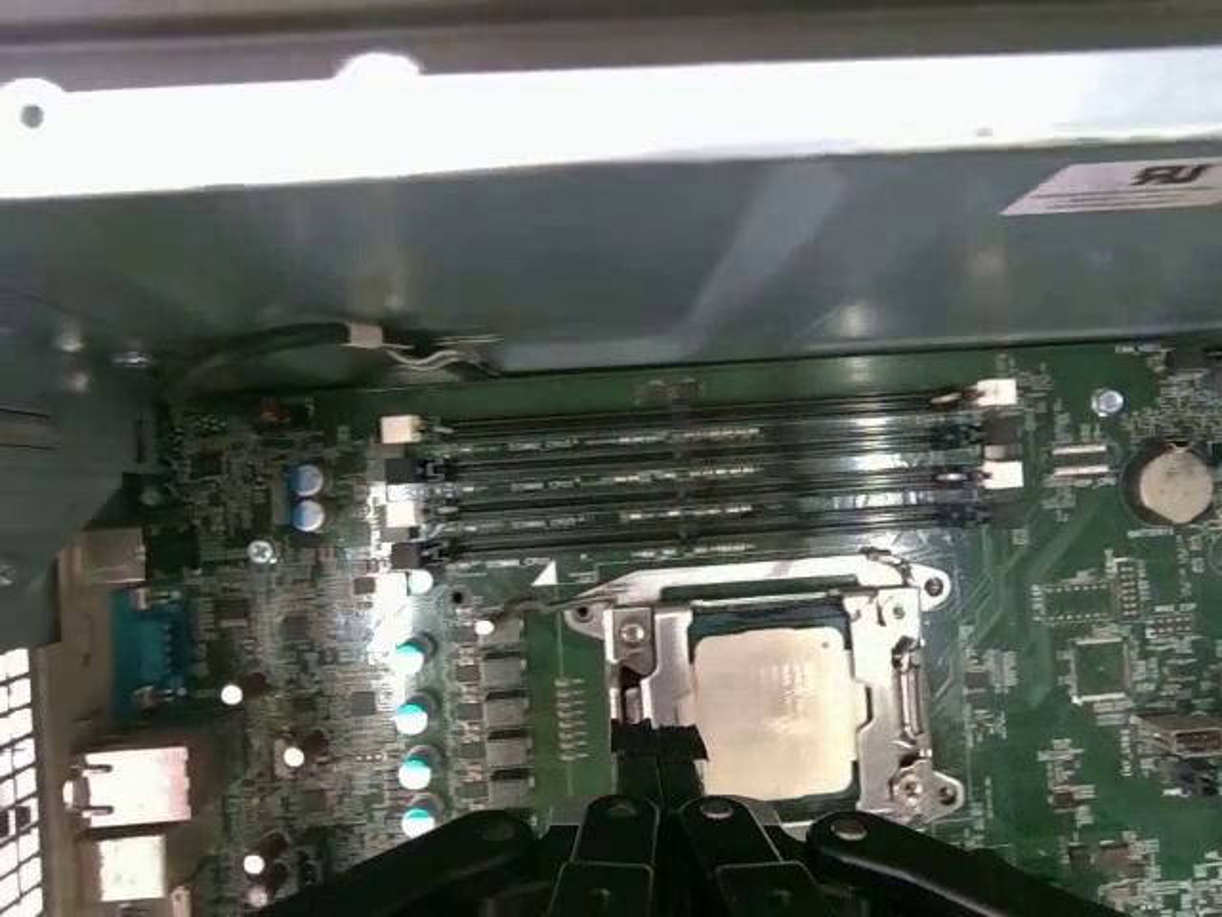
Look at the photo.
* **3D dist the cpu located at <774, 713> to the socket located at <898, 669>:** 35mm
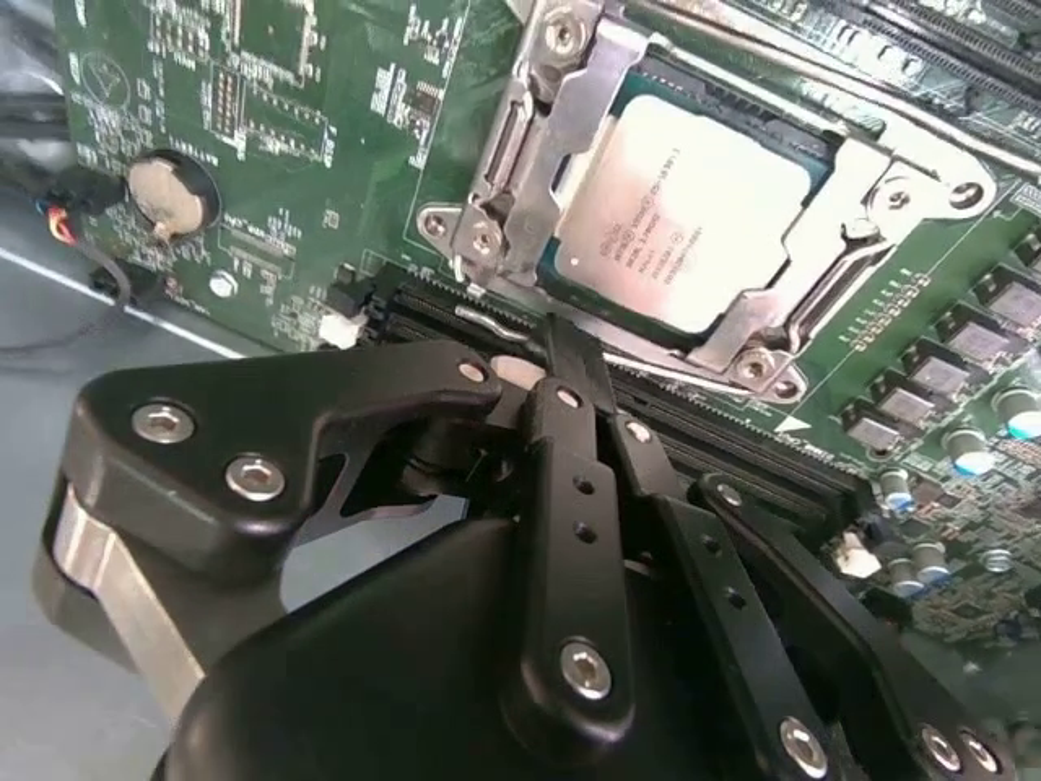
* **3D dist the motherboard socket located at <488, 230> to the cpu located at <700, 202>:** 46mm
